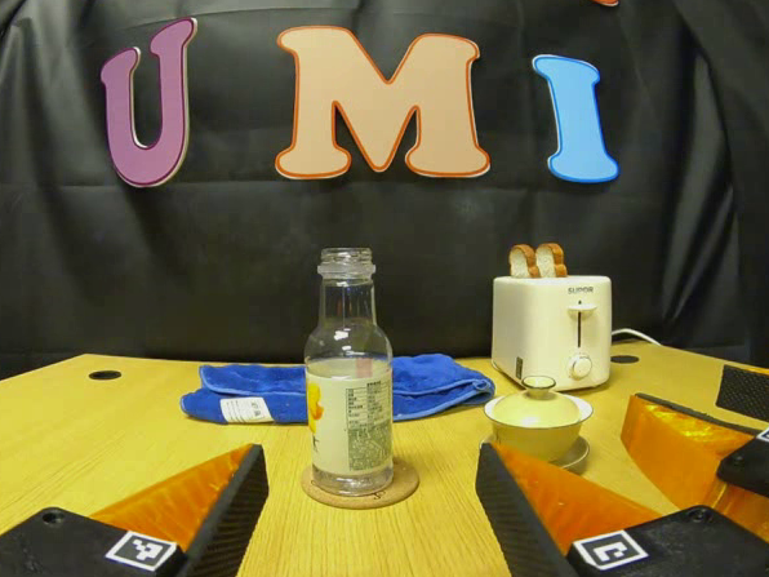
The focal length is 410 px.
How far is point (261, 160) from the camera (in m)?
0.659
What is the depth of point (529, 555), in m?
0.067
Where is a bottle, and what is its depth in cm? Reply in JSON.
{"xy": [347, 350], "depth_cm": 25.7}
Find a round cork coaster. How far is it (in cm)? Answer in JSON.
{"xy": [404, 482], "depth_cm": 28.1}
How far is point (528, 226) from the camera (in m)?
0.684
